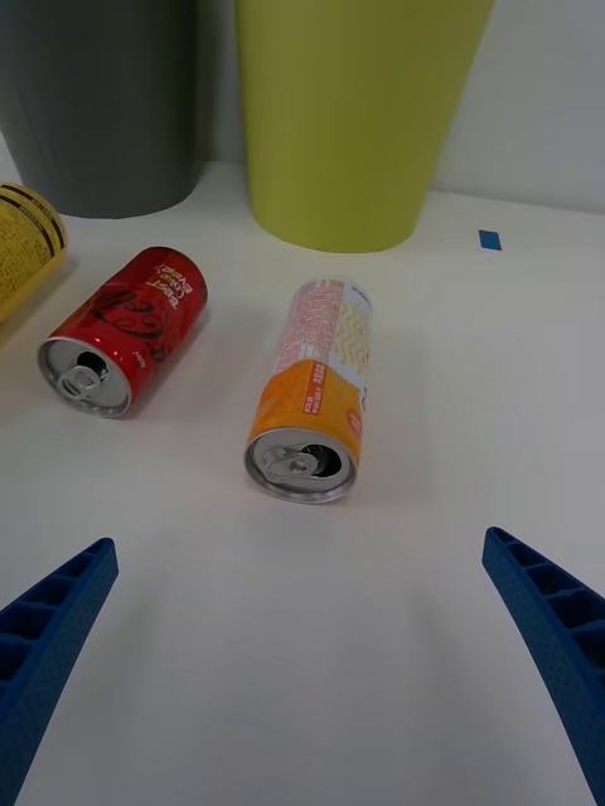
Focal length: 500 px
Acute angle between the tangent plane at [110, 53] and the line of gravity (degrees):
12
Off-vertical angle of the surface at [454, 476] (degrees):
90
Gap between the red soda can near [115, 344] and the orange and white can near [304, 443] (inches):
2
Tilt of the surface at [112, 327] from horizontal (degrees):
23
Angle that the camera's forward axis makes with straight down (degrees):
45
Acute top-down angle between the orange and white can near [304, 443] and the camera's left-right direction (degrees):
82
